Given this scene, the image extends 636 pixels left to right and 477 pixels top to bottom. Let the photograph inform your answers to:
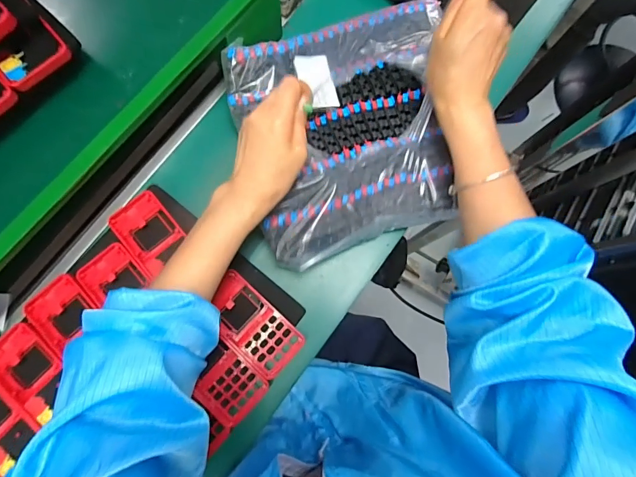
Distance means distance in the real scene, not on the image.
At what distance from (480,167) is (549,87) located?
1.24 m

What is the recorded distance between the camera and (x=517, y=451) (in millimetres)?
292

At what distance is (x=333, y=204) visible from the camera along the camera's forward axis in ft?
1.41

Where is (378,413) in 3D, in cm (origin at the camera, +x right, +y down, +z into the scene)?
(6.7, 19.7, 42.9)

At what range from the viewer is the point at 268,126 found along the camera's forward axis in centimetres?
34.5

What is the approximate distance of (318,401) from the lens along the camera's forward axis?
0.48 metres

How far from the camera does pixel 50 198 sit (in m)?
0.36

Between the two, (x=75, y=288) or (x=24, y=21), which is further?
(x=75, y=288)

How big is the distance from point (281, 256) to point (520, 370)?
0.787 feet

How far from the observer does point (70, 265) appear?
45.0cm

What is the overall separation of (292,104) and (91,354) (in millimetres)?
274

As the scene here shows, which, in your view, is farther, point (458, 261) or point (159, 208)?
point (159, 208)

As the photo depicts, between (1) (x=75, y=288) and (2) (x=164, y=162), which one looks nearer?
(1) (x=75, y=288)

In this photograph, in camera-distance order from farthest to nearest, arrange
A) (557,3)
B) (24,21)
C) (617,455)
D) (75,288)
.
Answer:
(557,3), (75,288), (24,21), (617,455)

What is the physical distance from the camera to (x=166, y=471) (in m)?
0.31

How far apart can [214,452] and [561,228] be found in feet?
1.31

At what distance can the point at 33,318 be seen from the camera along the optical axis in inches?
16.63

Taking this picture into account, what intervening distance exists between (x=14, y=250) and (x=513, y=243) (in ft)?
1.52

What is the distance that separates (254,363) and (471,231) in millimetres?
275

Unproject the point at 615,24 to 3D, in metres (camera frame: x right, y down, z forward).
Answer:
(0.923, -0.664, 1.184)

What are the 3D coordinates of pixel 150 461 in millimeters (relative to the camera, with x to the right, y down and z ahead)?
(-127, 168, 285)

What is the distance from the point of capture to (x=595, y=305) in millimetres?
319

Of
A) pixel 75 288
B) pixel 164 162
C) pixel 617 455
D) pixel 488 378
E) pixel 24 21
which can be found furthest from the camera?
pixel 164 162
